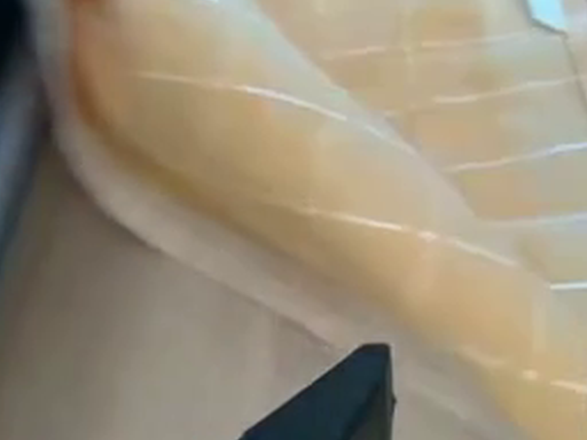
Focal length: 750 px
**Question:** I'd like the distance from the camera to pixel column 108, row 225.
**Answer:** About 30.1 centimeters from the camera.

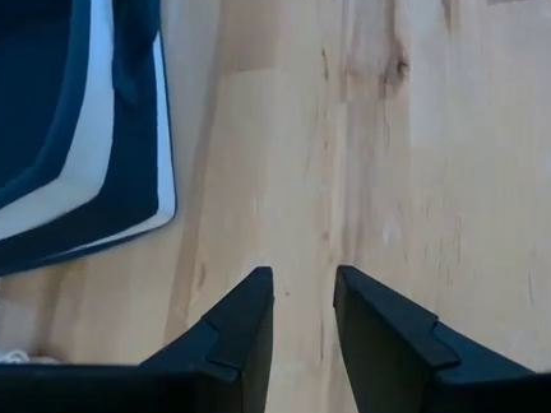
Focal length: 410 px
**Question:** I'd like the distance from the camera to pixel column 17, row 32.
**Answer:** About 37.7 centimeters from the camera.

